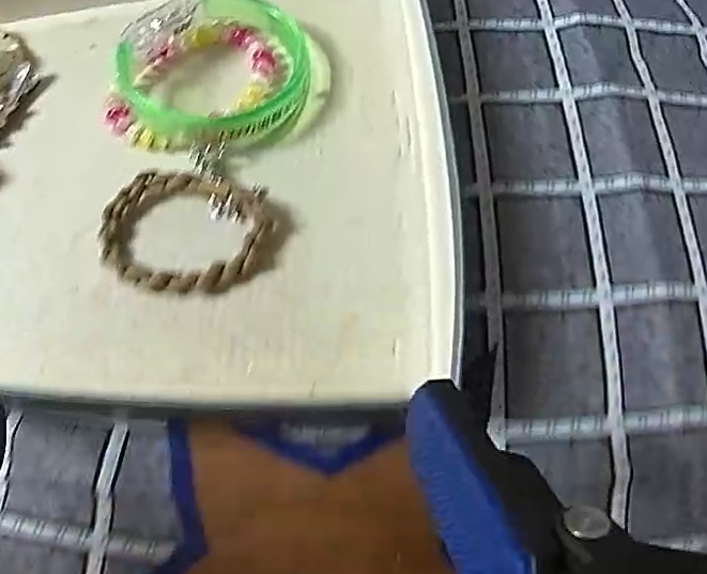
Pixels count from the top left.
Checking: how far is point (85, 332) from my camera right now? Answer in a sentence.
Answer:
The depth at point (85, 332) is 214 millimeters.
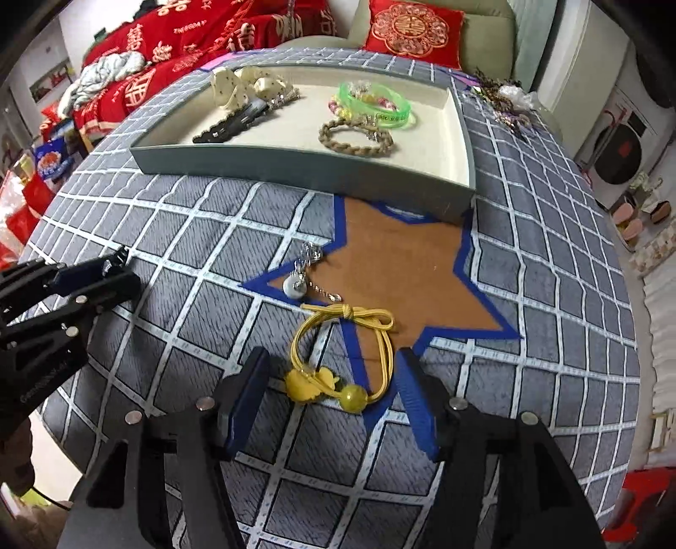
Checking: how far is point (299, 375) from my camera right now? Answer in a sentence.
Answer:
The depth at point (299, 375) is 120 millimeters.
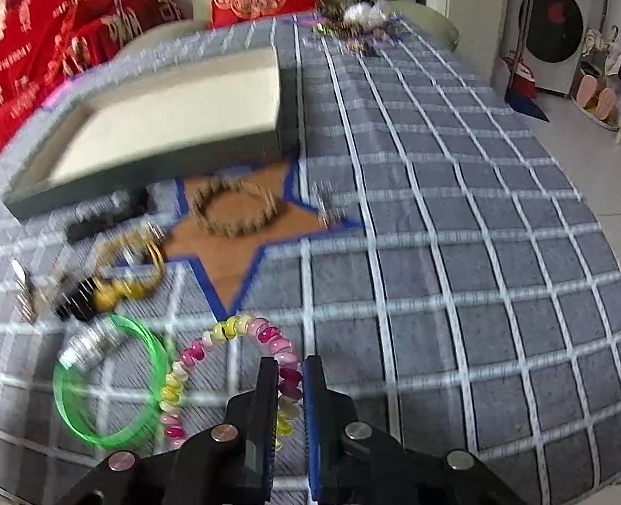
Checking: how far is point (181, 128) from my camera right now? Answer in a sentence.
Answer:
The depth at point (181, 128) is 303 millimeters.
